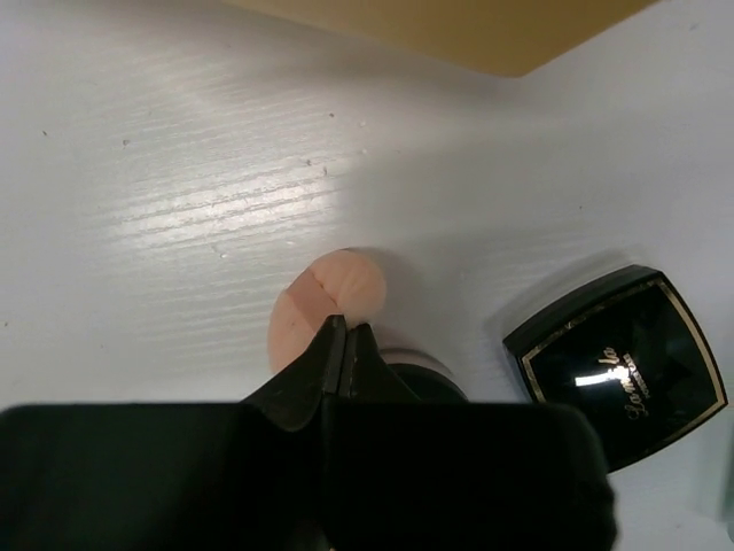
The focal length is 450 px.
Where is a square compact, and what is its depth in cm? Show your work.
Location: (617, 350)
Edge pixels: (573, 292), (665, 446)
Apparent size = √((665 − 573)² + (446 − 292)²) = 179 px
True size ≈ 6.8 cm
Depth = focal length × true size / apparent size = 450 × 6.8 / 179 = 17.1 cm
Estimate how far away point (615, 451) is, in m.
0.172
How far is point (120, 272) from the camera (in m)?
0.177
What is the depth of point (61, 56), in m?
0.164
